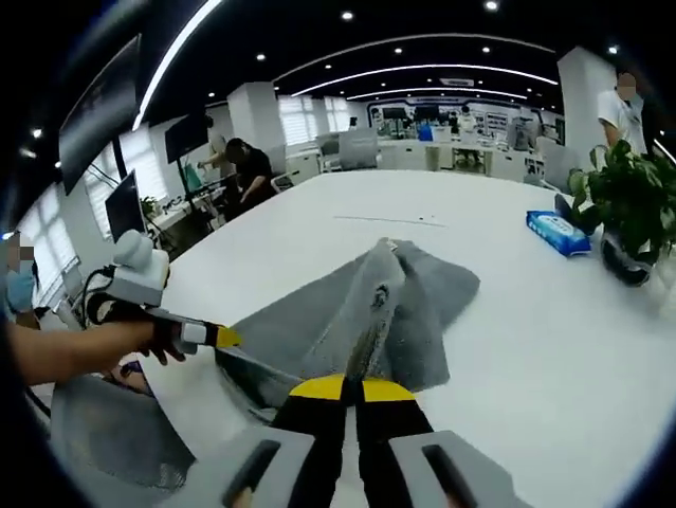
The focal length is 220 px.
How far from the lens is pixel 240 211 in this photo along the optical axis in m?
2.052

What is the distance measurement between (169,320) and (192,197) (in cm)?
184.3

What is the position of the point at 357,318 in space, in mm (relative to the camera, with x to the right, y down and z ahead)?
(11, 36, 122)

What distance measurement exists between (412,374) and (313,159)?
3.241 m

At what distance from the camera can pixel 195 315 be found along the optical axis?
1.103ft

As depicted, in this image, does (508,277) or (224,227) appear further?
(224,227)

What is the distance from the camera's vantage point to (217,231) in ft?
2.433

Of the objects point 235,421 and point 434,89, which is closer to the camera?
point 235,421

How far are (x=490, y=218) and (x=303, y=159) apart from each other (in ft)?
10.093

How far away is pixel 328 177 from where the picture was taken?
1.160 meters

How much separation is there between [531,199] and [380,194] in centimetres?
55.8

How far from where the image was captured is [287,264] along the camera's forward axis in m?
0.430

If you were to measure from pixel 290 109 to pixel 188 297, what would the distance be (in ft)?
19.461

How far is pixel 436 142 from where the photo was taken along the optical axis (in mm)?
2583

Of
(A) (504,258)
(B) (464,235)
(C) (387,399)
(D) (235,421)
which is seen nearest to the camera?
(C) (387,399)

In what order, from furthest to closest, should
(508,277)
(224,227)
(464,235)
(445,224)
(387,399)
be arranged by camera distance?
(224,227), (445,224), (464,235), (508,277), (387,399)

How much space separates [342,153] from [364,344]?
8.370 ft

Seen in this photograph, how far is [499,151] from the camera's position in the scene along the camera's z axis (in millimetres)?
1818

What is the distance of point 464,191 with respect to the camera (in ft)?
2.152

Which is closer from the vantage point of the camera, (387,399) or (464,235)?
(387,399)

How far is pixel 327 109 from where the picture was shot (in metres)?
5.769

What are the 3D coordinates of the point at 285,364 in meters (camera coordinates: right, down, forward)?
(-0.061, 0.124, 0.225)

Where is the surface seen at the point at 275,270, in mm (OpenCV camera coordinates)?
(-120, 30, 417)
